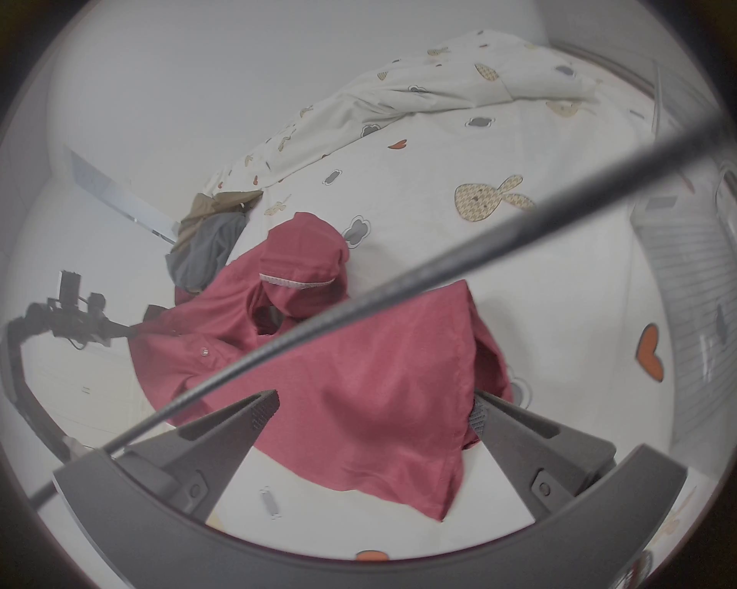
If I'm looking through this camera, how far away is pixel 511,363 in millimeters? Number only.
116
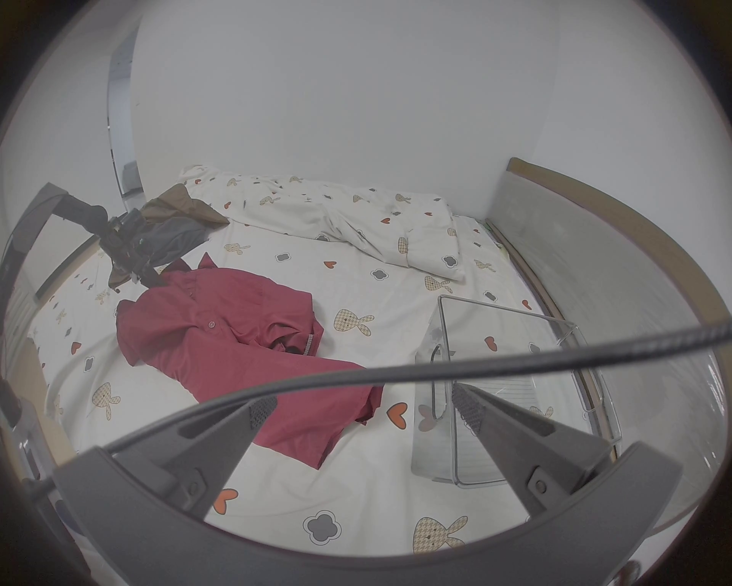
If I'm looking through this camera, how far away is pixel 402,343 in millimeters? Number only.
376
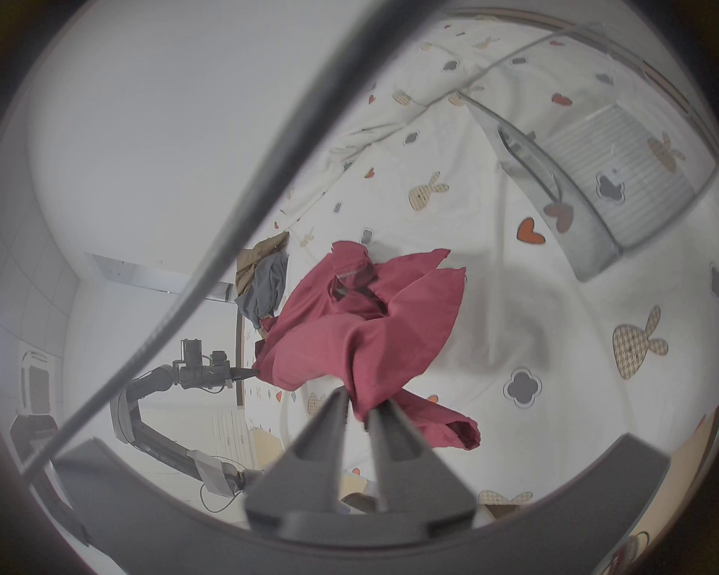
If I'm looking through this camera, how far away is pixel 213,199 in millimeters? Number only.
1122
